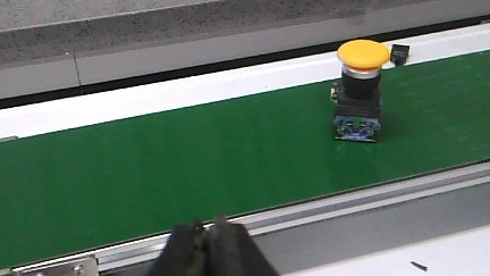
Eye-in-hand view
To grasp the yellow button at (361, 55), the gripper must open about 1.5 inches.
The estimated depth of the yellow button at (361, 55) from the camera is 16.6 inches.
